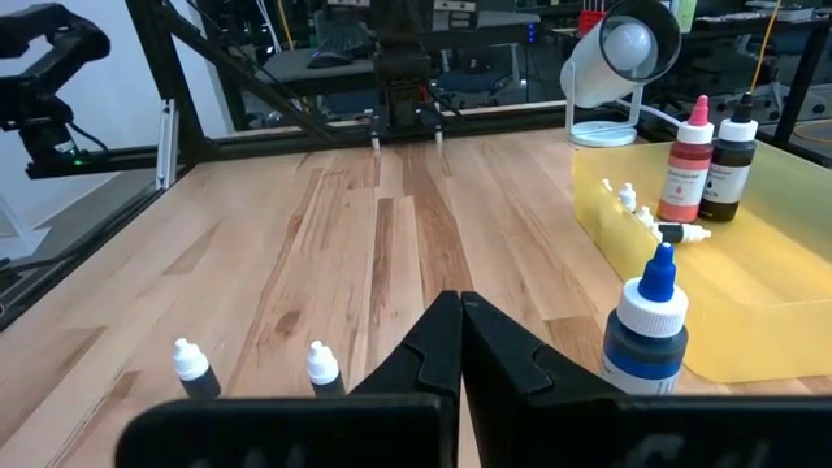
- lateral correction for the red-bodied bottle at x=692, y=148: Right
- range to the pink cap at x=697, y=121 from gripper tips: 38.2 cm
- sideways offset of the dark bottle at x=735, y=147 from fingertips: Right: 27.7 cm
